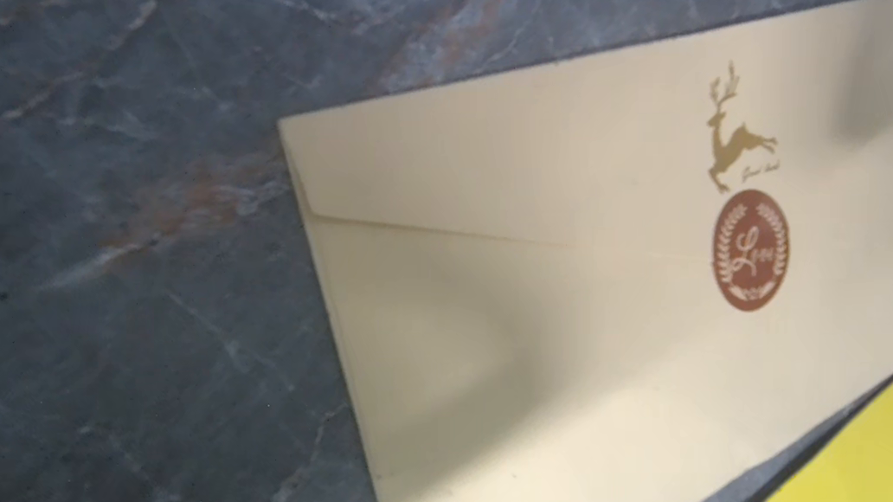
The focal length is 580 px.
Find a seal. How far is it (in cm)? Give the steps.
Location: (749, 231)
Edge pixels: (749, 311), (753, 190)
Apparent size = √((753 - 749)² + (311 - 190)²) = 121 px
Real size ≈ 3.0 cm
Distance = focal length · real size / apparent size = 580 · 3.0 / 121 = 14.4 cm
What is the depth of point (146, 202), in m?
0.091
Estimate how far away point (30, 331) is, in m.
0.086
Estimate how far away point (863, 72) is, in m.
0.174
